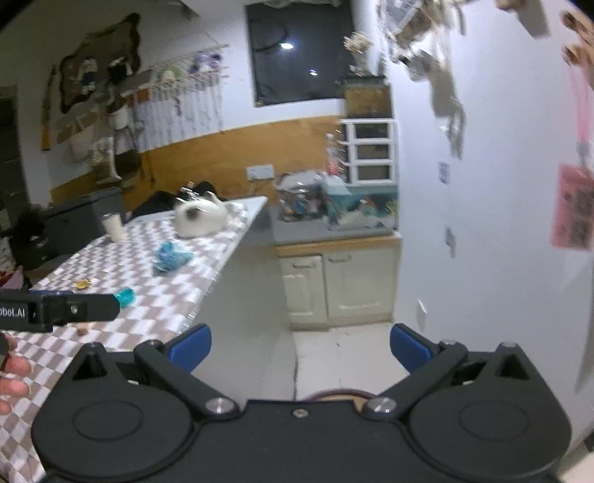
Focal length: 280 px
Is it more than 4 m from the camera to the surface at <310, 150>?
Answer:
no
Is it more than 0.8 m from the camera to the surface at <151, 184>?
Answer:
yes
Is it more than 1 m from the camera to the surface at <140, 115>?
Answer:
yes
Is it more than 0.3 m from the camera to the surface at <466, 267>?
Answer:
yes
Is it more than 0.02 m from the camera to the surface at <351, 445>?
Answer:
yes
Is it more than 0.2 m from the camera to the surface at <482, 218>?
Answer:
yes
